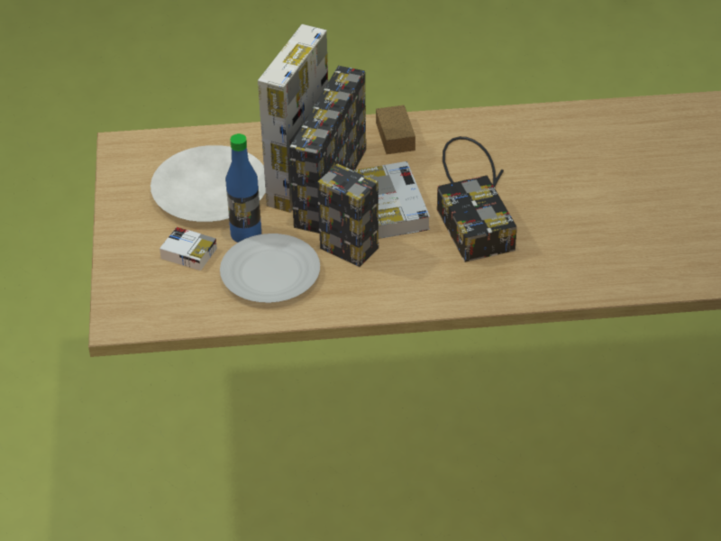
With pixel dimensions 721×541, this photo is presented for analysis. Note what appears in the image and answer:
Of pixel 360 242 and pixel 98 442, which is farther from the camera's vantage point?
pixel 98 442

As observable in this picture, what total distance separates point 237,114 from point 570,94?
0.96 meters

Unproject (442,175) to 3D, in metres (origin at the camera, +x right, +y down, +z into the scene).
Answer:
(0.162, -0.188, 3.194)

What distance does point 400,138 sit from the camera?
322.1 centimetres

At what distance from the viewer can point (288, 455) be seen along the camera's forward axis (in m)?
3.67

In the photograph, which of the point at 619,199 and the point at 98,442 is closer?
the point at 619,199

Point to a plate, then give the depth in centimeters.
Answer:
(269, 268), 300.1 centimeters

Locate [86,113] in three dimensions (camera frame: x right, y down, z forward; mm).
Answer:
(-782, -448, 4594)

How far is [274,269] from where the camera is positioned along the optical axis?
3.00 metres

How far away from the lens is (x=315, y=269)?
2.98 meters

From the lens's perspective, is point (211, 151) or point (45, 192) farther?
point (45, 192)

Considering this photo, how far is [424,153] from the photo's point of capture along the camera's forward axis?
3244mm

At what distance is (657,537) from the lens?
137.24 inches

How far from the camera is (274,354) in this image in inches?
153.40

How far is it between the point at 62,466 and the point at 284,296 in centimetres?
98.1

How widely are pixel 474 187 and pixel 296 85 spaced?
0.40m

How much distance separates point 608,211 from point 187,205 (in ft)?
2.68

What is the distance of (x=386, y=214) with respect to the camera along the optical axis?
306.1 cm
